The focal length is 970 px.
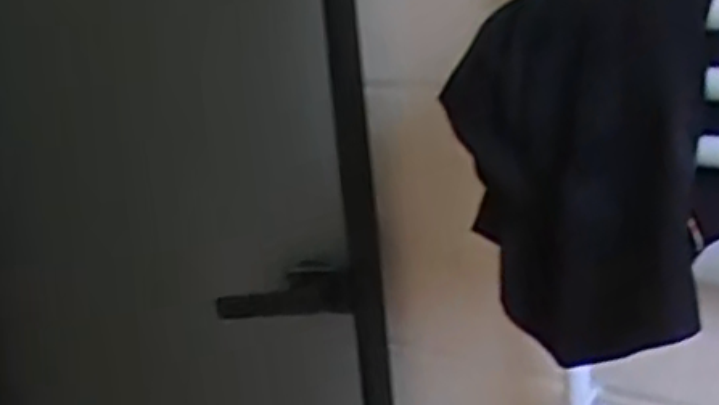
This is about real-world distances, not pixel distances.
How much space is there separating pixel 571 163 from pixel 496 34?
0.380ft

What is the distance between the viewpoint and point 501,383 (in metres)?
1.128

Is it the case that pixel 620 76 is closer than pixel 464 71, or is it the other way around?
pixel 620 76

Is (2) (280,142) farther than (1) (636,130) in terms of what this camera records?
Yes

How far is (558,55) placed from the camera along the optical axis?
64.6cm

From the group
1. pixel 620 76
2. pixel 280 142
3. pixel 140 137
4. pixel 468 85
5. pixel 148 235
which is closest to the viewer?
pixel 620 76

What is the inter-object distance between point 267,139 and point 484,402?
399 mm

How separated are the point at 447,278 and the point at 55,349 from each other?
789 millimetres

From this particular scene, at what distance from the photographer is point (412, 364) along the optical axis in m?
1.066

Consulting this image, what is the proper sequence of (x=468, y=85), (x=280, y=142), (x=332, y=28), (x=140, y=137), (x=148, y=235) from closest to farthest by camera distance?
(x=468, y=85)
(x=332, y=28)
(x=140, y=137)
(x=280, y=142)
(x=148, y=235)

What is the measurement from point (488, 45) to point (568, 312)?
0.196m

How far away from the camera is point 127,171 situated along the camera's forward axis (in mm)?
1040

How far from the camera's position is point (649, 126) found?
0.625m

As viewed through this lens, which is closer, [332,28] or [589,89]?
[589,89]

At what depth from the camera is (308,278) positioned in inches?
39.29

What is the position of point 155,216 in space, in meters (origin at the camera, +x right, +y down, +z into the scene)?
(-0.241, 0.016, 1.145)

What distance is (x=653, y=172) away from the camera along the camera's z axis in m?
0.629

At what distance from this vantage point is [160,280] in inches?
51.30

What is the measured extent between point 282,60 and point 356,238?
192mm

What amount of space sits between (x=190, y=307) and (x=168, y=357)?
0.150 m

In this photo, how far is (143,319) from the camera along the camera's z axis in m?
1.413

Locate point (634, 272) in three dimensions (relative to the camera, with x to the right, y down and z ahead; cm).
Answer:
(18.1, 4.6, 64.0)

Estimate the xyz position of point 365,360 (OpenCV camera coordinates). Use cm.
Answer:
(0.7, 17.0, 104.0)
